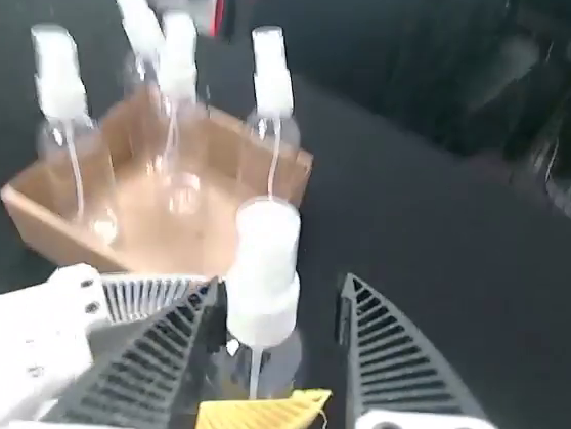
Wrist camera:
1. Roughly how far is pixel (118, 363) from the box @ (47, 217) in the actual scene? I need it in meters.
0.222
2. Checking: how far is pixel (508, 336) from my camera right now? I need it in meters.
0.328
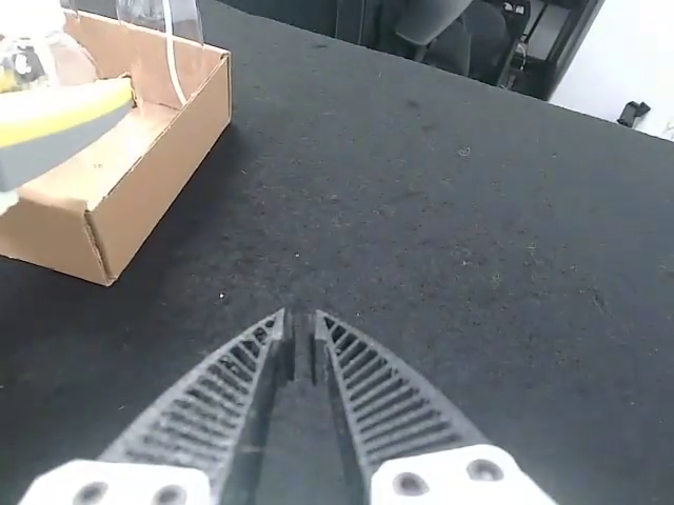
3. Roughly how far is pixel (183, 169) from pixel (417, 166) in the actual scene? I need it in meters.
0.143
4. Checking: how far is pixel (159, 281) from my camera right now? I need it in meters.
0.227
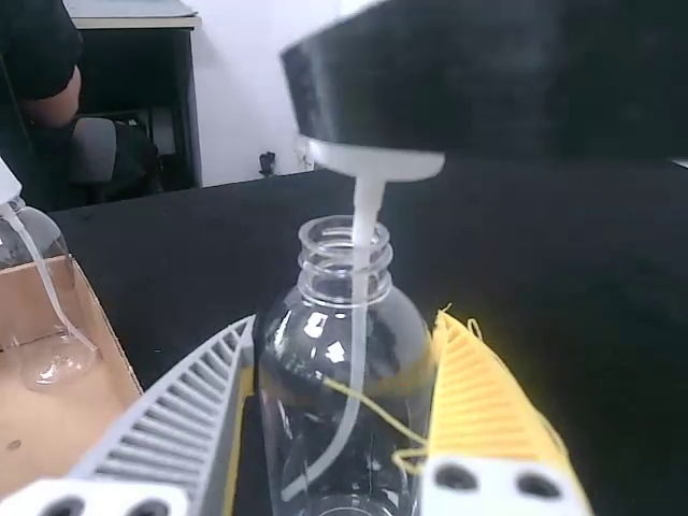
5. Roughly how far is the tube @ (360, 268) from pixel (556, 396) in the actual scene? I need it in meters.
0.279
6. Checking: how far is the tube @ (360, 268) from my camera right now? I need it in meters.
0.114
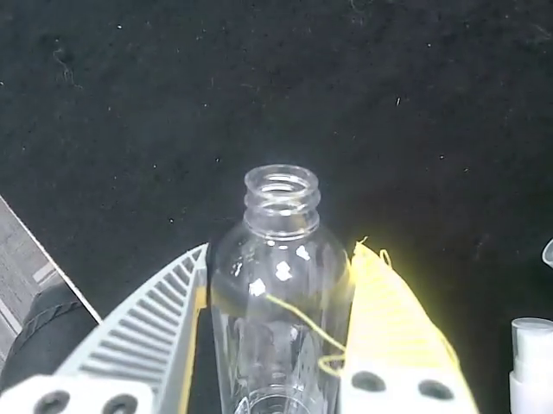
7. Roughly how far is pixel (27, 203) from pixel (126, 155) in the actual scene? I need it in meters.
0.066
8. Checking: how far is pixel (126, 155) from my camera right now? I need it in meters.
0.206
